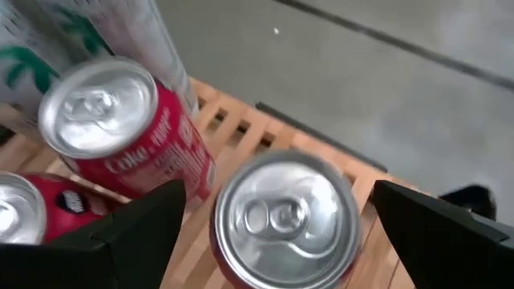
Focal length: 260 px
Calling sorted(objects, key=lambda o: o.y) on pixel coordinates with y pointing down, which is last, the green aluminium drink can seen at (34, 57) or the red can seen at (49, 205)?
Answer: the red can
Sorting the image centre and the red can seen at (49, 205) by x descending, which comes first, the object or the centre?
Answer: the centre
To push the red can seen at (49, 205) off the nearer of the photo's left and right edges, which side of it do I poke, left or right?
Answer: right
